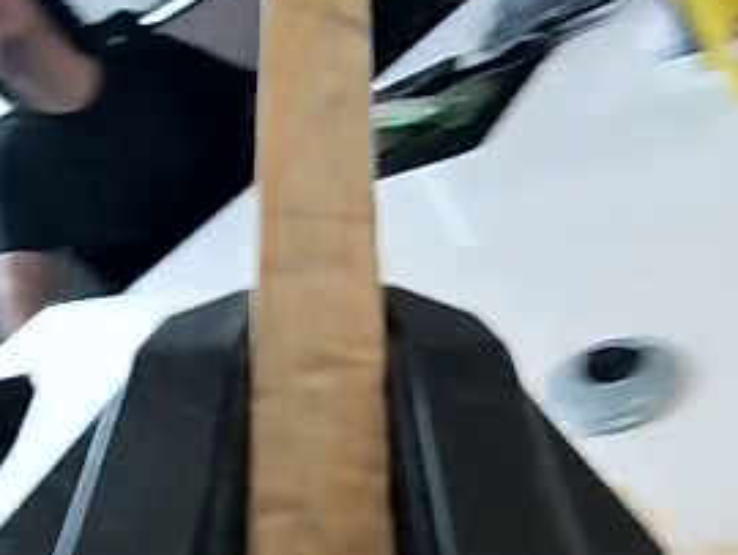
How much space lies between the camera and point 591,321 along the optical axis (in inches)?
15.19

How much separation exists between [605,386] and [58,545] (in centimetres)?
29.8

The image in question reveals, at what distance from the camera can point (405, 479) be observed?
0.209ft

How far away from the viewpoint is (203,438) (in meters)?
0.063

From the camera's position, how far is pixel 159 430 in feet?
0.210

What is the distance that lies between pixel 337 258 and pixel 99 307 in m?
0.787

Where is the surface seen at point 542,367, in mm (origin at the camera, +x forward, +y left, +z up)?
(371, -75, -40)

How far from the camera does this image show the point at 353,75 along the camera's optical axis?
88 mm

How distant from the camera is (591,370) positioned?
34.7cm

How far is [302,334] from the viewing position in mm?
73

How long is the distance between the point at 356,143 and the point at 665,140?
1.584ft

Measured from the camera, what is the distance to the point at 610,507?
2.51 inches

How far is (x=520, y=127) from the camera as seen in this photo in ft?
2.263

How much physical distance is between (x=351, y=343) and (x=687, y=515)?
0.742 ft

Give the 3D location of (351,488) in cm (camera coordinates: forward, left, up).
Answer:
(6.8, 0.2, -1.7)

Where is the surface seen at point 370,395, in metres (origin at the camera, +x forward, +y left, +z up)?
(0.071, 0.000, -0.010)

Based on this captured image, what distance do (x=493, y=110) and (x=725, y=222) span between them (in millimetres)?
380
